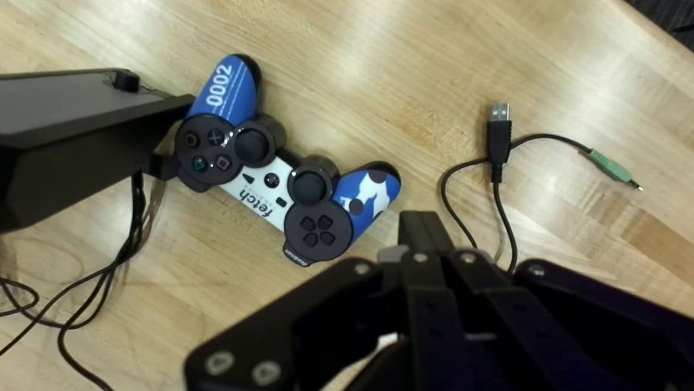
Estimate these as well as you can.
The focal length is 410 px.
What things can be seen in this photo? Game controller, cables, black device, robot gripper, wooden table
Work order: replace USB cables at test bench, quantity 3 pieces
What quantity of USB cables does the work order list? 3 pieces
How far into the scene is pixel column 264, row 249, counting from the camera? 0.331 meters
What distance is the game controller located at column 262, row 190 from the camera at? 0.275 meters
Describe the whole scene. A blue, white and black game controller lies on a light wooden tabletop next to a dark, angular object on the left. Black cables run along the left side, and a USB plug and a green audio plug lie on the right. A black gripper reaches in from the bottom edge.
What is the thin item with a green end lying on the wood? An audio plug on a cable
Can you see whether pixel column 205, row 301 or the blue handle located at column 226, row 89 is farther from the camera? pixel column 205, row 301
